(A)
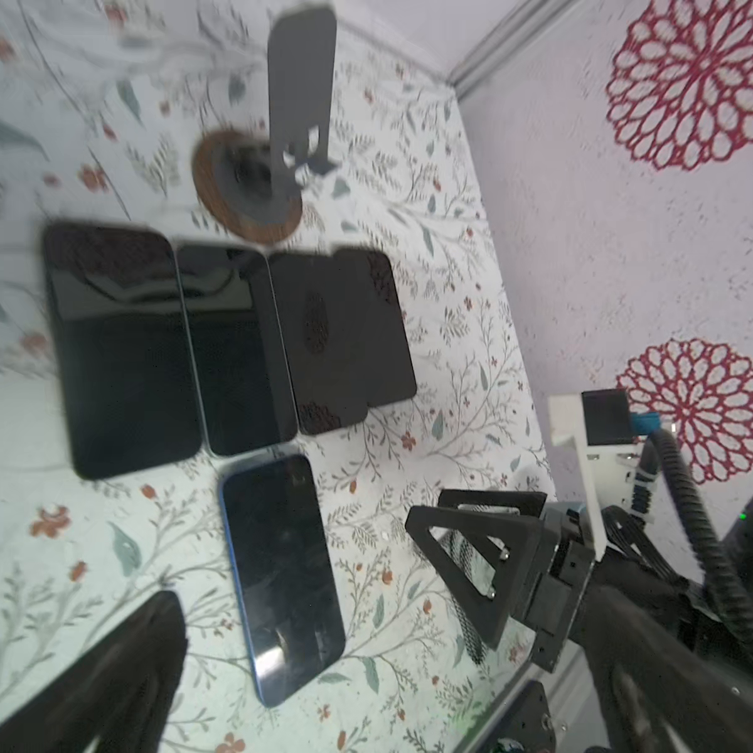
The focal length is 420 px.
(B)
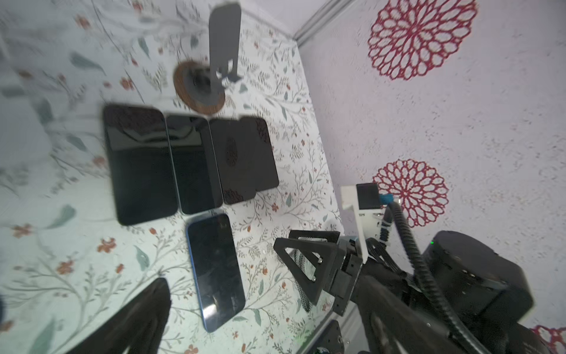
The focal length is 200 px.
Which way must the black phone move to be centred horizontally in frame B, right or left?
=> Right.
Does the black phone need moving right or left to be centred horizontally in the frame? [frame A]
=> Right.
